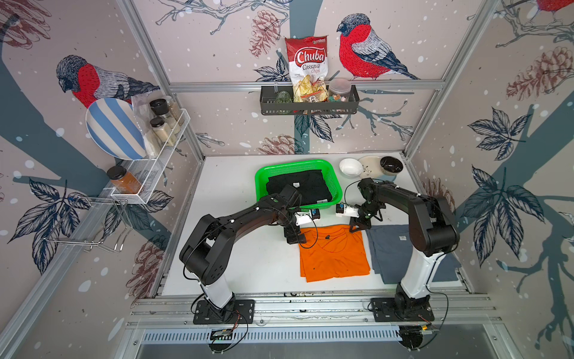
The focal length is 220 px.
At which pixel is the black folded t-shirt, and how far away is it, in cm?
(311, 187), 107.6 cm
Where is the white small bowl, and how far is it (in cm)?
(351, 167), 113.0 cm
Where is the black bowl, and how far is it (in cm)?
(390, 165), 113.0 cm
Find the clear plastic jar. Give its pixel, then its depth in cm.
(340, 88), 83.9 cm
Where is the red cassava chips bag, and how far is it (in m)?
(309, 84), 0.840 m
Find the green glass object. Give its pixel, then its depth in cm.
(283, 96), 91.6 cm
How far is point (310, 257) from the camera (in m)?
0.854
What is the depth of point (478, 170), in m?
0.804
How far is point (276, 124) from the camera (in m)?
1.154
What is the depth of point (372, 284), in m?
0.811
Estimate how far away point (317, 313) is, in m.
0.749
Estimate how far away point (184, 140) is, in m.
1.123
